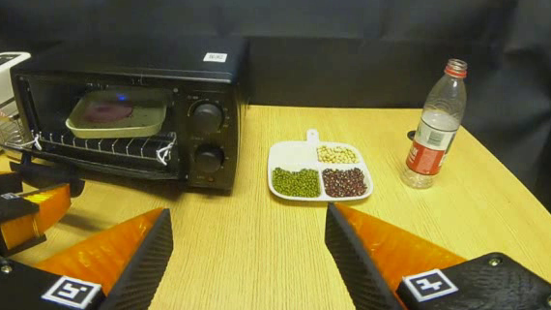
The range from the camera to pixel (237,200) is 42.0 cm.
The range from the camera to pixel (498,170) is 48.0 cm.
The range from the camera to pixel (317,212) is 40.7 cm.
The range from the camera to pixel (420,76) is 63.4 cm.
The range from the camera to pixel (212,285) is 29.4 cm.
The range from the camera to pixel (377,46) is 59.6 cm.
